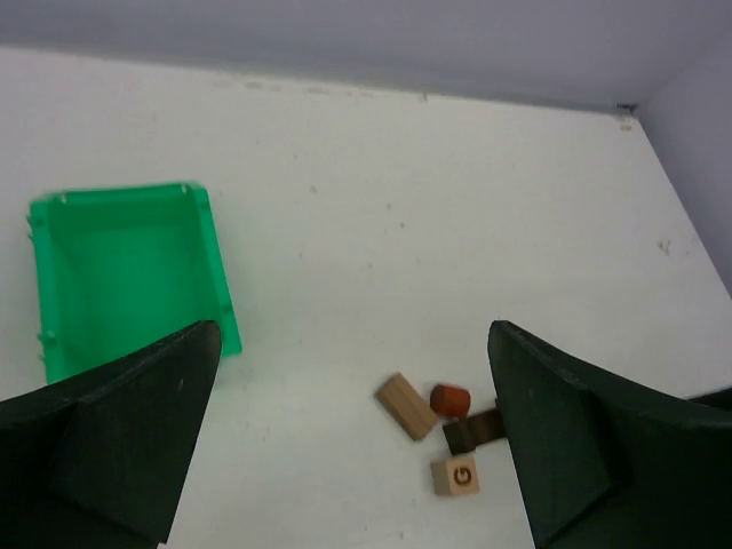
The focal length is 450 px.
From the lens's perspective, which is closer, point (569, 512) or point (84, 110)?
point (569, 512)

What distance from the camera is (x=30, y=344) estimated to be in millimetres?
338

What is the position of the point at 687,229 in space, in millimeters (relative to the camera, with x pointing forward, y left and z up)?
(717, -511, 79)

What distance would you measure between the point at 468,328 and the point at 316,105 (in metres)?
0.319

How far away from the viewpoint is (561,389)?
0.094 metres

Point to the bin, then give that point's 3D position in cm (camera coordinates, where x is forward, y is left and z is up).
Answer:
[126,276], at (38.0, 21.2, 0.2)

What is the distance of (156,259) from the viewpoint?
394 mm

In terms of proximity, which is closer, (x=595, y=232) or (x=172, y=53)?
(x=172, y=53)

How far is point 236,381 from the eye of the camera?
0.378 metres

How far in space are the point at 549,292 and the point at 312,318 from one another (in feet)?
1.010

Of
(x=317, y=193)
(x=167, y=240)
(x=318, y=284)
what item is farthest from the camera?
(x=317, y=193)

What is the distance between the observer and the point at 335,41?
565 millimetres

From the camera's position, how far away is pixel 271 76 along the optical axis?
1.742 ft

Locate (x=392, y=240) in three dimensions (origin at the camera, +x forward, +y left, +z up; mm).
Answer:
(498, -22, 42)

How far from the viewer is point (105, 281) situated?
14.64 inches

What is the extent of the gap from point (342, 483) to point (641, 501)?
34.4 centimetres

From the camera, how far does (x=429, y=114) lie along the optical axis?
0.603m

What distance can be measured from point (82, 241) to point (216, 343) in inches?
12.06
